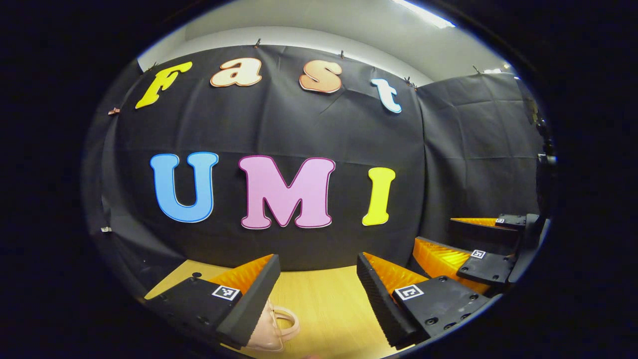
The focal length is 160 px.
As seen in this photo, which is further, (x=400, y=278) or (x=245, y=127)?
(x=245, y=127)

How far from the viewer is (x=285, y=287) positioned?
22.04 inches

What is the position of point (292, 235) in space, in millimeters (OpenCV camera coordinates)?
(-108, 252, 630)

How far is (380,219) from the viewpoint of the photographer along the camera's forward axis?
75.6 cm

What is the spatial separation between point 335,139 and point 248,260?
72.1 centimetres

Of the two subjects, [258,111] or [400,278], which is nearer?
[400,278]

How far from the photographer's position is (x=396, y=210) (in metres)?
0.790

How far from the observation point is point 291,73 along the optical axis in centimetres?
59.2

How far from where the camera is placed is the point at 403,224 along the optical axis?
2.663 feet

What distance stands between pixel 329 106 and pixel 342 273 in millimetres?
931

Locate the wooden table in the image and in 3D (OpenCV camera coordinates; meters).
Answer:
(324, 299), at (0.023, 0.549, 0.494)

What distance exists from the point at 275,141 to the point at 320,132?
19.2 centimetres

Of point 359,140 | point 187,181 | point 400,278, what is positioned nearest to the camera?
point 400,278

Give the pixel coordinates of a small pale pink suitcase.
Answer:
(273, 330)

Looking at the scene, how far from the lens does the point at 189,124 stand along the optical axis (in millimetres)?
470

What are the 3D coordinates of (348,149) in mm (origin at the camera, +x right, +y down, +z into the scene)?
(134, -167, 688)

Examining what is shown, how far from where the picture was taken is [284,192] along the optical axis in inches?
23.69

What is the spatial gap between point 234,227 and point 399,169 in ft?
2.832

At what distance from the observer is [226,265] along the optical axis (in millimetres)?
562
